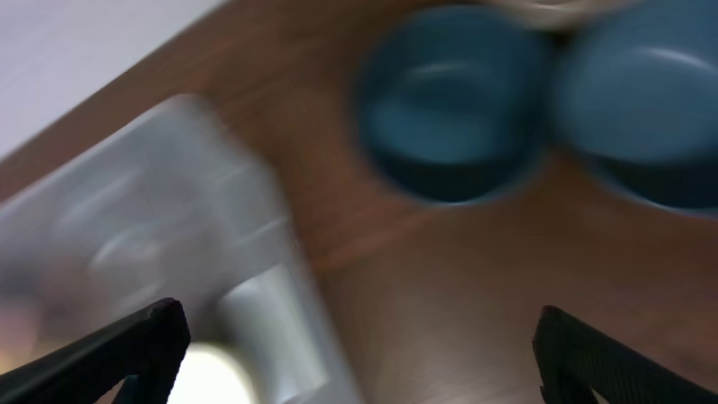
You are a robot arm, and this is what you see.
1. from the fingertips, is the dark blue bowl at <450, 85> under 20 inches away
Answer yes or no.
yes
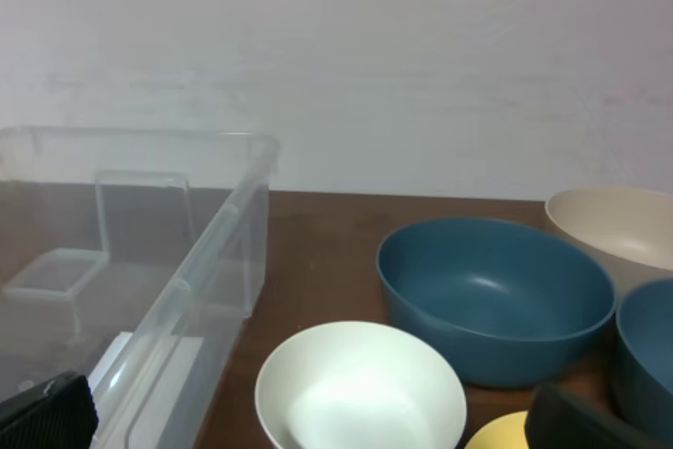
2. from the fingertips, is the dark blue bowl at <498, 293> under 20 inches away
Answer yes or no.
yes
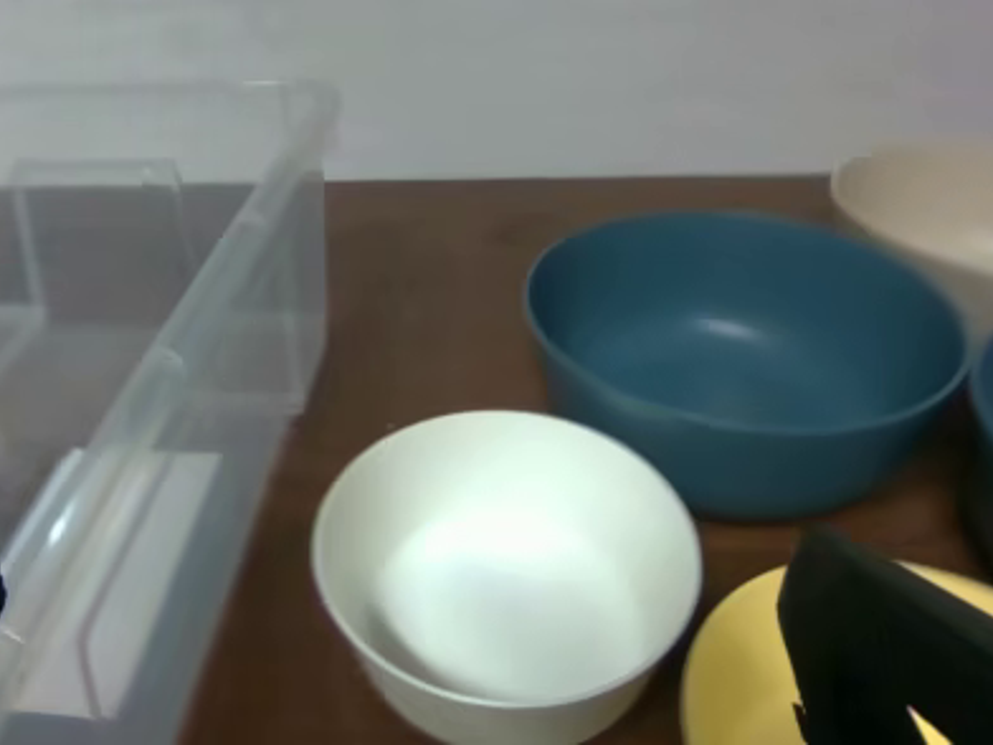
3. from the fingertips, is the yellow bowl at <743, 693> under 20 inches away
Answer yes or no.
yes
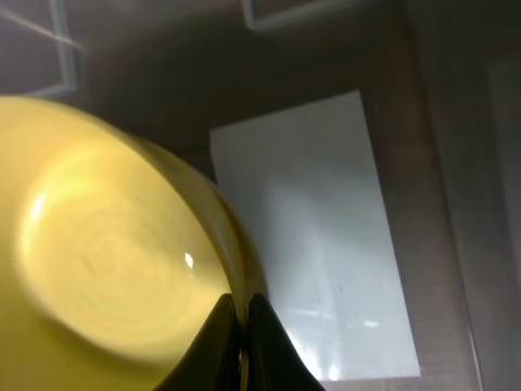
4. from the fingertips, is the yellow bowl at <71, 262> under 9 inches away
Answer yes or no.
yes
